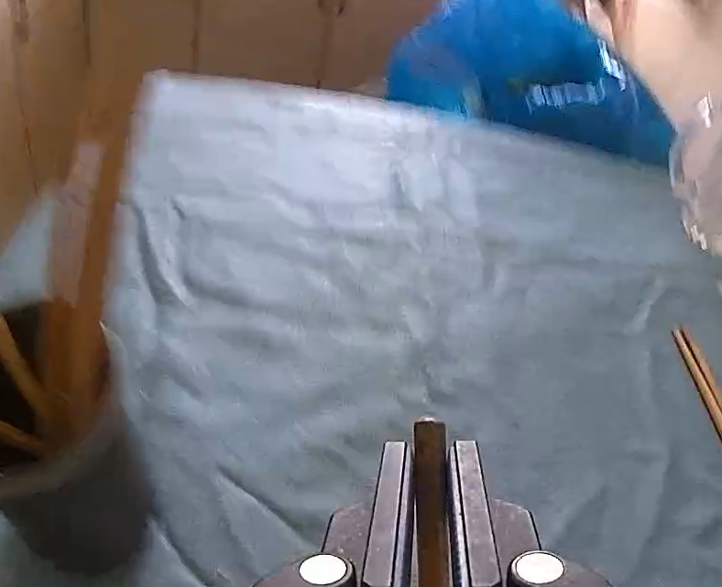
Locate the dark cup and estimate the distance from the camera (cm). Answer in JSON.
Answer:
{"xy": [42, 479], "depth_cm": 15.5}

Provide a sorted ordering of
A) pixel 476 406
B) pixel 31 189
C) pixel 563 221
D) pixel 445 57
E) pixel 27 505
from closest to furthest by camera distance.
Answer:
pixel 27 505 < pixel 476 406 < pixel 563 221 < pixel 445 57 < pixel 31 189

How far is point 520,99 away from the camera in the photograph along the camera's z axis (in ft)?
2.12

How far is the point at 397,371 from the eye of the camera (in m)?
0.33

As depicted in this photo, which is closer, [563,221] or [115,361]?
[115,361]

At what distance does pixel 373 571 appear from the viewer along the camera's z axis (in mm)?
77

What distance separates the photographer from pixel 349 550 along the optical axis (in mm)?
86

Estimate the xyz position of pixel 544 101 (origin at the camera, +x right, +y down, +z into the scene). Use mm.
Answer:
(214, -232, 619)

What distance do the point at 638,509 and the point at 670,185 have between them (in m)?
0.45

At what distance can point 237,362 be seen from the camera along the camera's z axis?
31.9 cm

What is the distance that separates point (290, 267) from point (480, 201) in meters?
0.19

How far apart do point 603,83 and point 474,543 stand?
26.99 inches

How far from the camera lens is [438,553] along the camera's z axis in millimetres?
106

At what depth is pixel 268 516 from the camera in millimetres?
253

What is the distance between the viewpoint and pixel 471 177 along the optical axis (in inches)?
19.89

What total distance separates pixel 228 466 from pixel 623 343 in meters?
0.28

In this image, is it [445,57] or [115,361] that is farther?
[445,57]

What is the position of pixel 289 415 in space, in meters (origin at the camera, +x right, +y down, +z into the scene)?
(-0.039, 0.065, 0.298)
